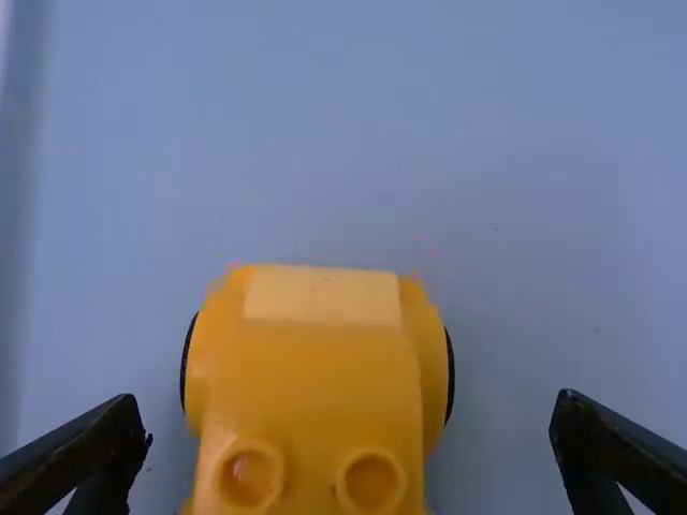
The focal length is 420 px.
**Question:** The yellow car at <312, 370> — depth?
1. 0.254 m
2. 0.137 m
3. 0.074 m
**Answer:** 3.

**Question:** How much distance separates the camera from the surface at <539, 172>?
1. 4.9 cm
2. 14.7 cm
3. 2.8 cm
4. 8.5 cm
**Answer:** 2.

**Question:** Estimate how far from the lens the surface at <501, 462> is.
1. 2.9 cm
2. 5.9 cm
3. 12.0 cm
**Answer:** 3.

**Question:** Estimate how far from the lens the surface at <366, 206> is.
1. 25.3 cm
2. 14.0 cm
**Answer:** 2.

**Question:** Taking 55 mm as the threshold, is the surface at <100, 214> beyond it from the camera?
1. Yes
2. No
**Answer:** 1.

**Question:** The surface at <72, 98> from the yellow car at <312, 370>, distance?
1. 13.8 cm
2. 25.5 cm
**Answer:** 1.

